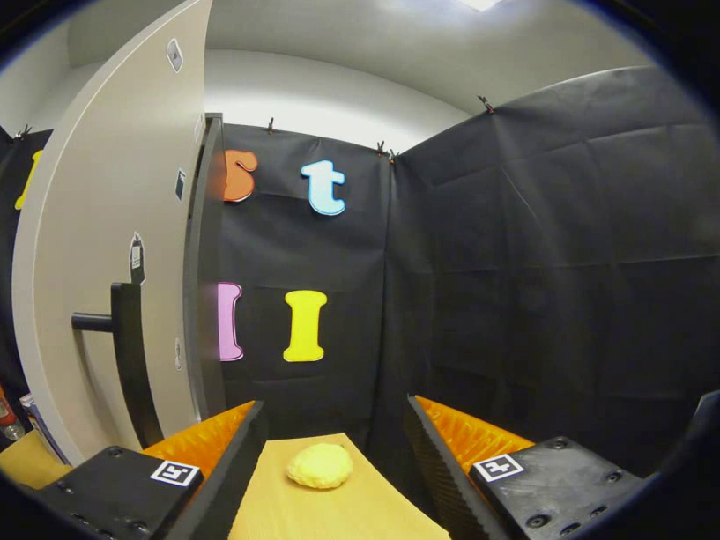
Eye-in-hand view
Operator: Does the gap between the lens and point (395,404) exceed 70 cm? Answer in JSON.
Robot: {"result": false}
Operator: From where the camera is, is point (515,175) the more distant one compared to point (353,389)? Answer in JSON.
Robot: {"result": false}
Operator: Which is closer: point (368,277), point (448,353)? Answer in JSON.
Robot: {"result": "point (448,353)"}
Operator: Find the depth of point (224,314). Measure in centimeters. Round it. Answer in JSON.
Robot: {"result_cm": 41}
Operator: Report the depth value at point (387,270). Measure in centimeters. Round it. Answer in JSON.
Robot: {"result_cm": 56}
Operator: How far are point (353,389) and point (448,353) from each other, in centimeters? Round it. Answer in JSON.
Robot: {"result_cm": 21}
